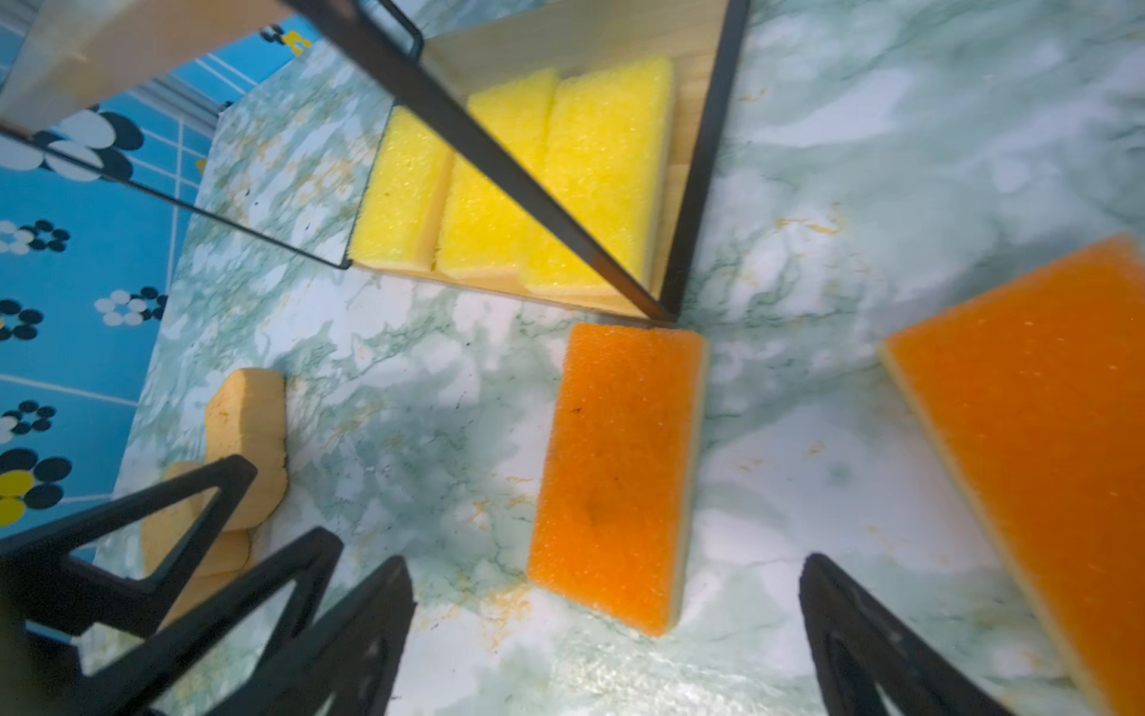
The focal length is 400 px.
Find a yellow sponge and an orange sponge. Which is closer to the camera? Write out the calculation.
Yellow sponge: at (486, 227), depth ≈ 23.2 cm
Orange sponge: at (614, 508), depth ≈ 17.6 cm
Compare the depths: 17.6 < 23.2
Closer: orange sponge
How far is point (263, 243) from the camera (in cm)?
43.7
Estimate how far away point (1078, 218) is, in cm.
14.1
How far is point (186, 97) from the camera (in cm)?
60.5
